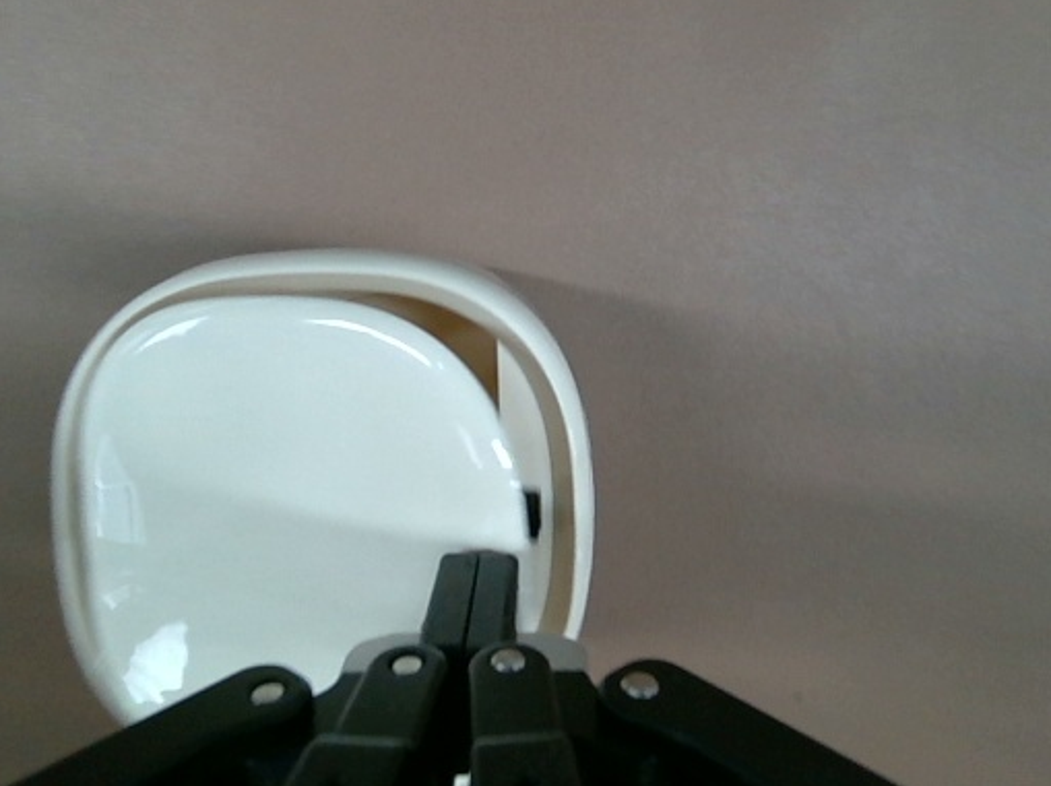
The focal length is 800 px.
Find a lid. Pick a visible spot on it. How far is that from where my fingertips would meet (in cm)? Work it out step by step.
Where the fingertips would meet: pixel (486, 577), depth ≈ 15.5 cm
Lid: pixel (294, 426), depth ≈ 17.9 cm
Ahead = object depth − fingertip depth = 17.9 − 15.5 = 2.4 cm
Right of the fingertips ≈ -4.5 cm
Down from the fingertips ≈ -2.6 cm
Straight-line distance = √(ahead² + right² + down²) = √(2.4² + (-4.5)² + (-2.6)²) = 5.7 cm
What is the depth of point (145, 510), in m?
0.184
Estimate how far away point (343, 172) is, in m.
0.310
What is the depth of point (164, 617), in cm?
18.7
